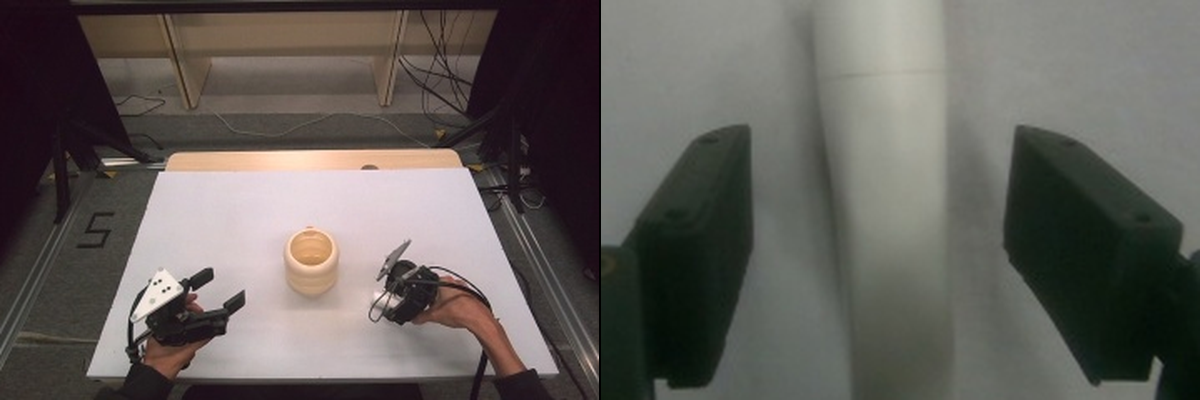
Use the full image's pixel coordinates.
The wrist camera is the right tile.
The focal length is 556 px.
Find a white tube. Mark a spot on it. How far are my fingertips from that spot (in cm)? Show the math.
Where the fingertips would meet: at (873, 159), depth ≈ 11.2 cm
White tube: at (884, 191), depth ≈ 9.1 cm
Forward = object depth - fingertip depth = 9.1 - 11.2 = -2.1 cm
Right of the fingertips ≈ 0.0 cm
Down from the fingertips ≈ 0.4 cm
Distance = sqrt(forward^2 + right^2 + down^2) = sqrt((-2.1)^2 + 0.0^2 + 0.4^2) = 2.1 cm
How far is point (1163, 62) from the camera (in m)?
0.124
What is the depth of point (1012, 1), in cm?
12.3
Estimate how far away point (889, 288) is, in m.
0.087
